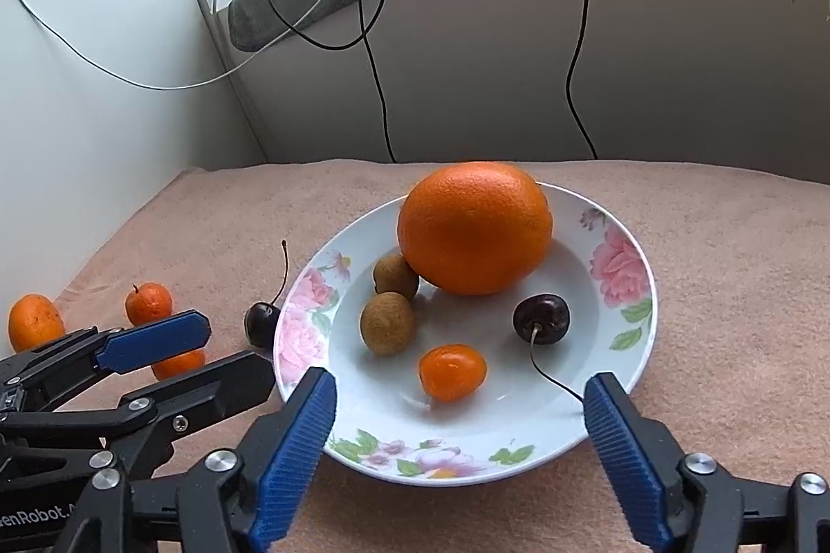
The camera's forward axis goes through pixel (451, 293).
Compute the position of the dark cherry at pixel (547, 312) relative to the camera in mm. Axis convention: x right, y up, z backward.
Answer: (39, -19, -182)
